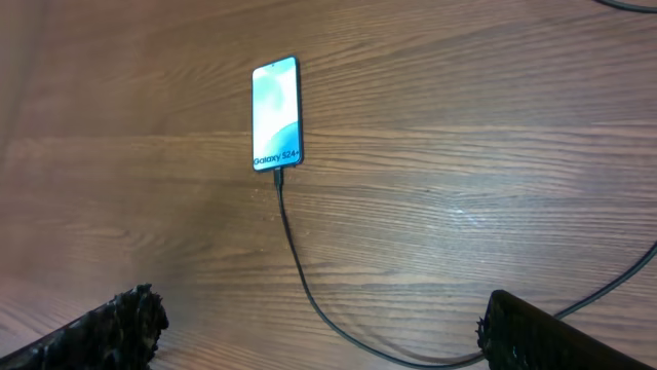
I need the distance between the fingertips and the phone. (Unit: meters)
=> 0.409
